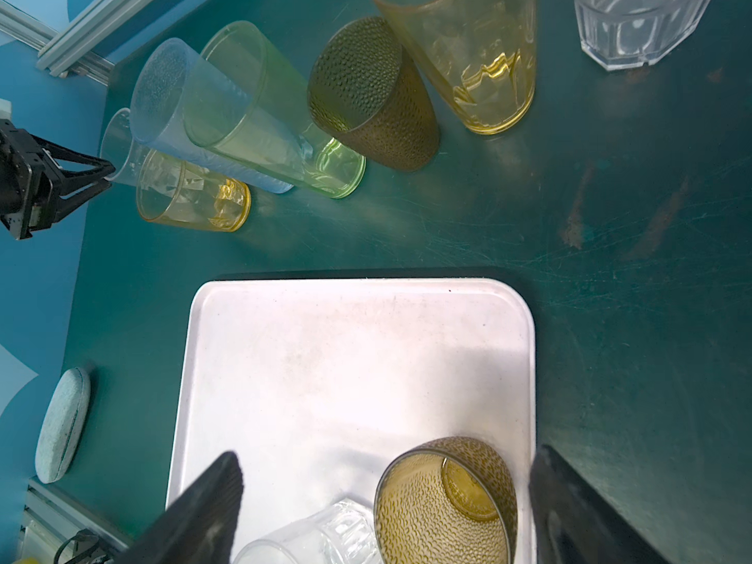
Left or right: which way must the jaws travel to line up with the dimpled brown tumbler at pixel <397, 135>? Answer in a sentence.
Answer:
Relative to my fingers, the dimpled brown tumbler at pixel <397, 135> is on my right.
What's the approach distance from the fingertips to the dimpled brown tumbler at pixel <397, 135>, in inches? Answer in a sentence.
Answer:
Only counting the approach direction, the dimpled brown tumbler at pixel <397, 135> is forward of the fingertip plane by 7.6 in.
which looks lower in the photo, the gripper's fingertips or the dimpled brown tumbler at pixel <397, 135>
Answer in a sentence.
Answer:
The gripper's fingertips are lower in the photo.
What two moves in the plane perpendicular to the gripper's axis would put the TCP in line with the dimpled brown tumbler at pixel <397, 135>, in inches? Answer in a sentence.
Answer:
To line the gripper up with the dimpled brown tumbler at pixel <397, 135> in its own frame, it should move 0.7 in right and 2.2 in up.
